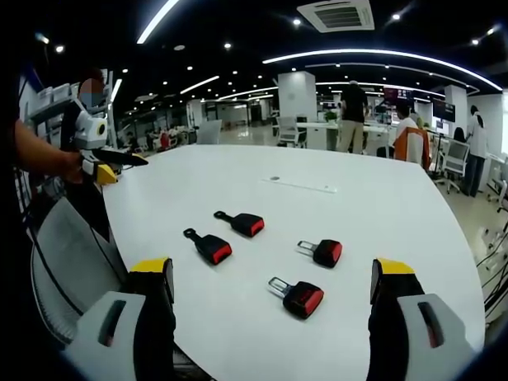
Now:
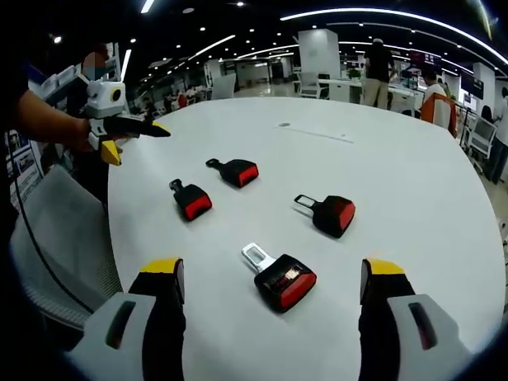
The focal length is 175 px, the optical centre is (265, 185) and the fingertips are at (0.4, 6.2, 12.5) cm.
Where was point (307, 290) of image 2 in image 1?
[319, 302]
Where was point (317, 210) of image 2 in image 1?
[315, 251]
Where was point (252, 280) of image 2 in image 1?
[280, 301]
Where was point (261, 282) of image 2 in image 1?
[289, 300]
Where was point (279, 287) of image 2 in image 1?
[303, 301]
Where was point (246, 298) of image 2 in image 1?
[276, 314]
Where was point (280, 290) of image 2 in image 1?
[303, 303]
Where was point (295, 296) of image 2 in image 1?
[313, 306]
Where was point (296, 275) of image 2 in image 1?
[312, 292]
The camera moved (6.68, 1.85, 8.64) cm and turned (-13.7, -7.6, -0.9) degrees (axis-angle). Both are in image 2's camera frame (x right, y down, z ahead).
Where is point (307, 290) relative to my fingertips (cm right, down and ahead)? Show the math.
Match in image 1: (319, 302)
Lens distortion: too large to triangulate
Depth ≈ 15.0 cm
Right of the camera ≈ 4.2 cm
Down from the camera ≈ 10.6 cm
From the fingertips = (right, down, depth) − fingertips = (4.2, 10.6, 15.0) − (0.4, 6.2, 12.5) = (3.8, 4.4, 2.5) cm
Between the fingers? no
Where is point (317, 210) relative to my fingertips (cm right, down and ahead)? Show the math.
Match in image 1: (315, 251)
Lens distortion: too large to triangulate
Depth ≈ 22.6 cm
Right of the camera ≈ 7.0 cm
Down from the camera ≈ 3.4 cm
From the fingertips = (right, down, depth) − fingertips = (7.0, 3.4, 22.6) − (0.4, 6.2, 12.5) = (6.6, -2.8, 10.1) cm
Between the fingers? no
